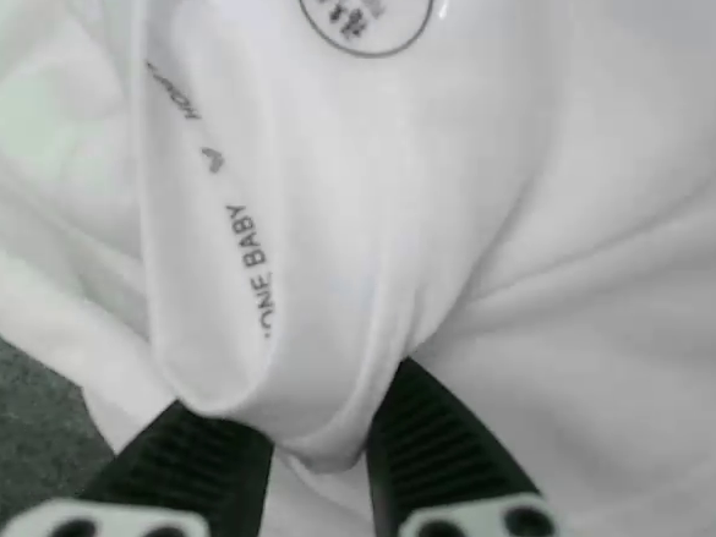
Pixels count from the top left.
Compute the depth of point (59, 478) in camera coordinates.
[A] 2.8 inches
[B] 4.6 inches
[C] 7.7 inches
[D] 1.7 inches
[C] 7.7 inches
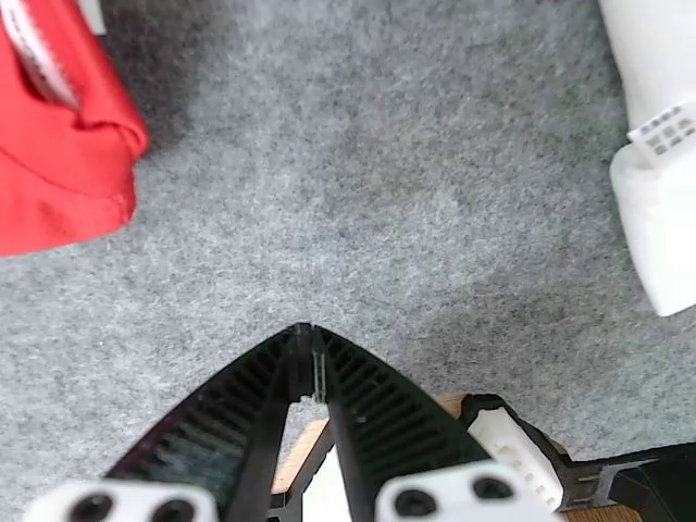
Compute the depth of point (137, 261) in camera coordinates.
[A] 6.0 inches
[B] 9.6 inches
[A] 6.0 inches
